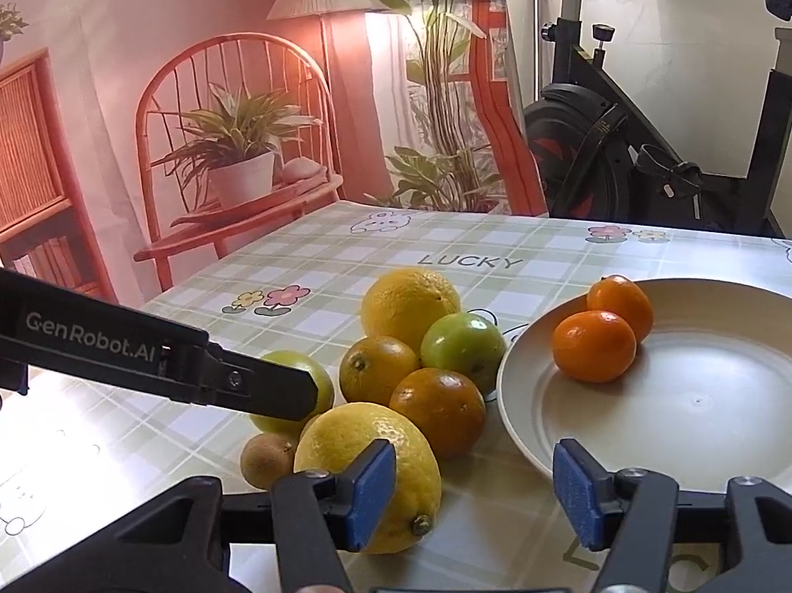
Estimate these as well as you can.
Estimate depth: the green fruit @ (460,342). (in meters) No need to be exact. approx. 0.25 meters
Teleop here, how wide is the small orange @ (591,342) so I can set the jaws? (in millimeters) approx. 42 millimeters
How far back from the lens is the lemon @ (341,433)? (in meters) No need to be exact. approx. 0.14 meters
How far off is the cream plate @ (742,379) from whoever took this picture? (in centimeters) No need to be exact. approx. 24 centimeters
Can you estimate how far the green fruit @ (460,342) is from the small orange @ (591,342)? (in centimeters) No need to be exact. approx. 6 centimeters
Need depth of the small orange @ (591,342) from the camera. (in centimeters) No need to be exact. approx. 24 centimeters
